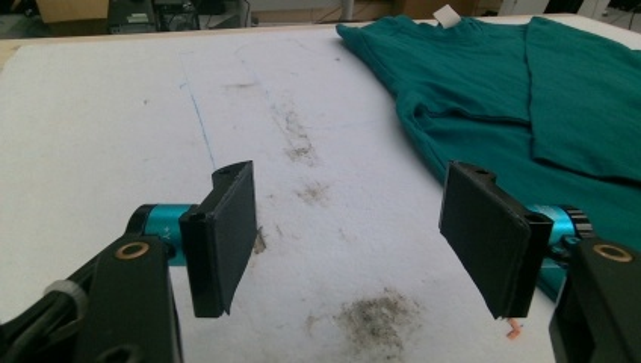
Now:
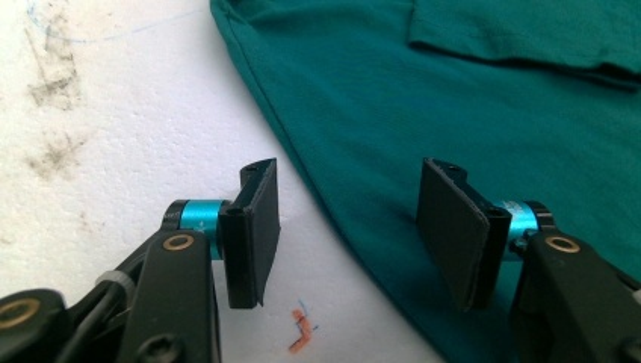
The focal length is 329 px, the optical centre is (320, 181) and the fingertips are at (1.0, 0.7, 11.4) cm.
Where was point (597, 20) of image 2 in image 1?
out of view
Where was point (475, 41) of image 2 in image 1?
[583, 163]
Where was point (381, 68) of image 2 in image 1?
[519, 172]
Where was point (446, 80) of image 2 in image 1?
[569, 186]
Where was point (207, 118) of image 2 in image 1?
[406, 184]
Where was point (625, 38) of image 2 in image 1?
out of view
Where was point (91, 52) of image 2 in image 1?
[317, 135]
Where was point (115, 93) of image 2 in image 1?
[340, 160]
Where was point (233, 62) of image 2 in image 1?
[418, 153]
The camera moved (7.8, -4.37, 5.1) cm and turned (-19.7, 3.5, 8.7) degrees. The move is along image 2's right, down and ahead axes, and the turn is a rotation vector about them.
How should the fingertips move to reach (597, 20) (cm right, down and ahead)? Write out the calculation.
In image 1: out of view, so can't triangulate
Depth by eye ≈ 16.2 cm
Right of the camera ≈ 13.8 cm
Down from the camera ≈ -8.0 cm
From the fingertips = (right, down, depth) - fingertips = (13.8, -8.0, 16.2) - (1.0, 0.7, 11.4) = (12.8, -8.7, 4.8) cm
Would closing now pinch that exact spot? no
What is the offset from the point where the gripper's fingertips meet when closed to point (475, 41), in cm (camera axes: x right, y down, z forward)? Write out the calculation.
In image 1: (583, 163)
Lens distortion: small
Corrected for the turn = (583, 163) rotated by (19.7, -3.5, -8.7) degrees = (561, 5)
Parallax in x = 561 - 475 = 86 px
Pixels from centre = 561 - 320 = 241 px
Depth = (focal length · move right - pixels from centre · move ahead) / parallax = (329 · 7.8 - 241 · 5.1) / 86 = (2566.2 - 1229.1) / 86 = 1337.1 / 86 = 15.5 cm
Right of the camera = (x - centre x) · depth / focal length = (475 - 320) · 15.5 / 329 = 7.3 cm
Down from the camera = (y - centre y) · depth / focal length = (41 - 181) · 15.5 / 329 = -6.6 cm
From the fingertips = (right, down, depth) - fingertips = (7.3, -6.6, 15.5) - (1.0, 0.7, 11.4) = (6.3, -7.3, 4.1) cm
Would closing now pinch that exact spot? no
